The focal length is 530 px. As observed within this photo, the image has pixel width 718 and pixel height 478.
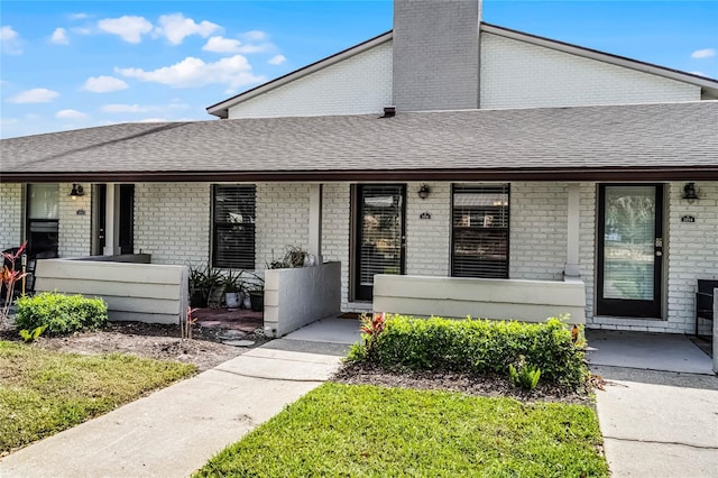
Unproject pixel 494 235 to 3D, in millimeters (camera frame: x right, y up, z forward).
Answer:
(2246, 65, 8789)

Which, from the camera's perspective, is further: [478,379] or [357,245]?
[357,245]

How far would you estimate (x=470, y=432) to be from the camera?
3.91m

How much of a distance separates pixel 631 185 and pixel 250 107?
38.4ft

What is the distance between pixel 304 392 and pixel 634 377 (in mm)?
3482

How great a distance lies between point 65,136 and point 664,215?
12258mm

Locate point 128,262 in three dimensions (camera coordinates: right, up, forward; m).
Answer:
(-4.25, -0.42, 9.75)

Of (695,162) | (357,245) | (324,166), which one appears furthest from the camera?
(357,245)

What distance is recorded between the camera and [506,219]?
874cm

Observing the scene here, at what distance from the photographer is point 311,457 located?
3471mm

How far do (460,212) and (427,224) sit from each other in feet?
1.91

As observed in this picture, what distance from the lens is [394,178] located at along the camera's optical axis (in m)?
7.70

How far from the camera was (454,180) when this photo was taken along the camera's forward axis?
748cm

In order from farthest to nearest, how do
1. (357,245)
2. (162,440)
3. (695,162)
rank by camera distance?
(357,245)
(695,162)
(162,440)

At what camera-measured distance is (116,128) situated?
40.9 feet

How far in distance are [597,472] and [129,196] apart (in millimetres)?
9755

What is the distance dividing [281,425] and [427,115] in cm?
792

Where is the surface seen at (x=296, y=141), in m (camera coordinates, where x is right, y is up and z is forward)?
(-1.15, 1.79, 9.73)

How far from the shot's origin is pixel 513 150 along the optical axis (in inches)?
313

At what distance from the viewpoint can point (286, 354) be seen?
6359mm

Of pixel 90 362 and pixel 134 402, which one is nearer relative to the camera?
pixel 134 402

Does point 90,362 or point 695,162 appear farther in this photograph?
point 695,162

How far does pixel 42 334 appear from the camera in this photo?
6.64m
